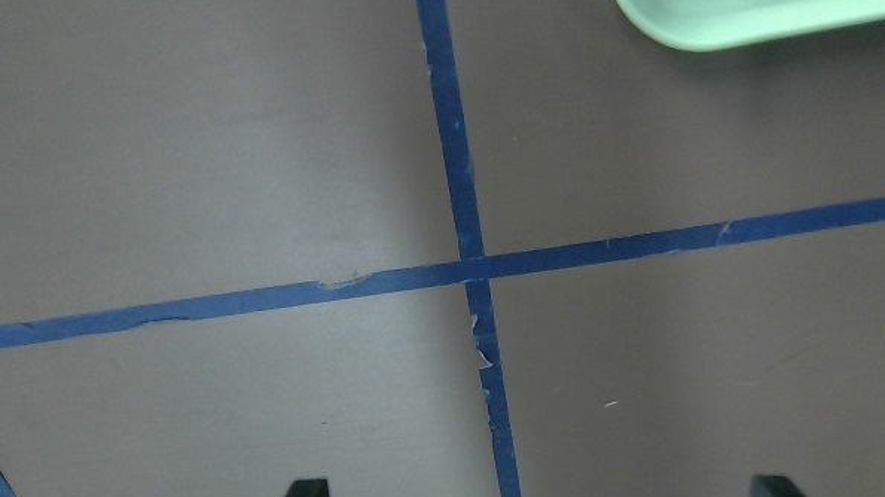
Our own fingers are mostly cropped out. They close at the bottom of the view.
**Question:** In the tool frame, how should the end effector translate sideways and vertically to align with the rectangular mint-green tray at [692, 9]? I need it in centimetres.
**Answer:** 5.6 right; 12.7 up

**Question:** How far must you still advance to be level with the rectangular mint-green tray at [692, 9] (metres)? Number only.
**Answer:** 0.107

